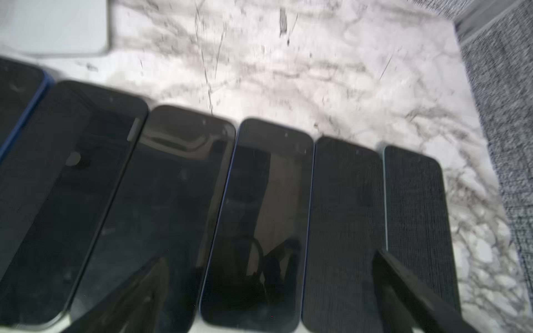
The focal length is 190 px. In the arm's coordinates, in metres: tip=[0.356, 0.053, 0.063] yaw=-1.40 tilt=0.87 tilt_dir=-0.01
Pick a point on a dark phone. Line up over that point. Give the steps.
Dark phone: pixel (347, 219)
Going straight down, the gripper lands at: (244, 258)
Gap right in the image ≈ 0.088 m
Gap up in the image ≈ 0.026 m
Image right, in the arm's axes = (cos(yaw), sin(yaw)) = (cos(-1.40), sin(-1.40)) = (0.170, -0.985)
Image up, in the arm's axes = (-sin(yaw), cos(yaw)) = (0.985, 0.170)
Move = gap right * image right + gap up * image up = 0.088 * (0.170, -0.985) + 0.026 * (0.985, 0.170) = (0.041, -0.082) m
Target = tip + move = (0.356, 0.053) + (0.041, -0.082) = (0.397, -0.029) m
Length of the move = sqrt(0.041^2 + (-0.082)^2) = 0.092 m
Lined up before the move (within 0.02 m)? 0.092 >= 0.02, so no
